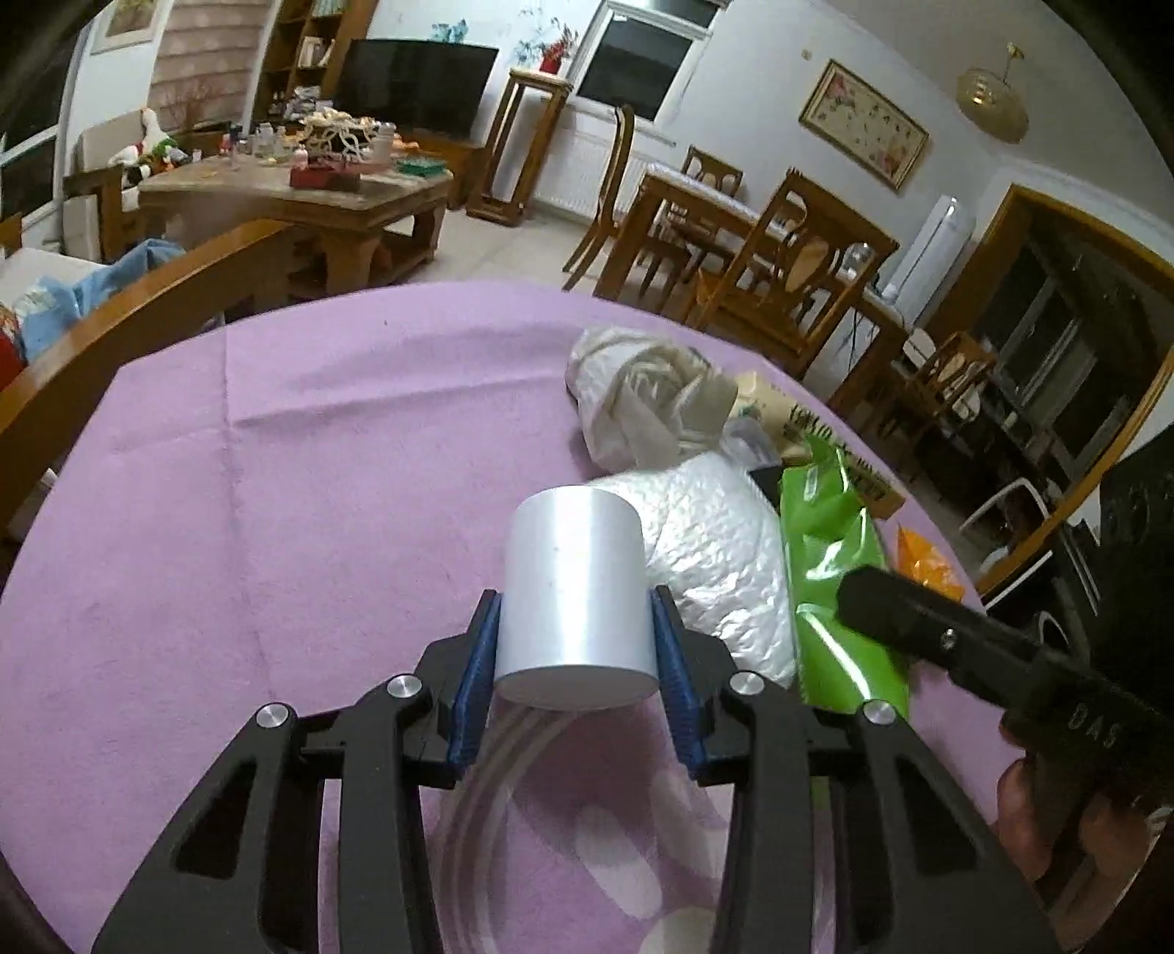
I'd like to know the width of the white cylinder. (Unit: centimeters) Approx. 3.5 cm
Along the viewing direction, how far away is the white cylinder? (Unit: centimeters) Approx. 9.1 cm
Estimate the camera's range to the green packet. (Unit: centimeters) Approx. 10.1 cm
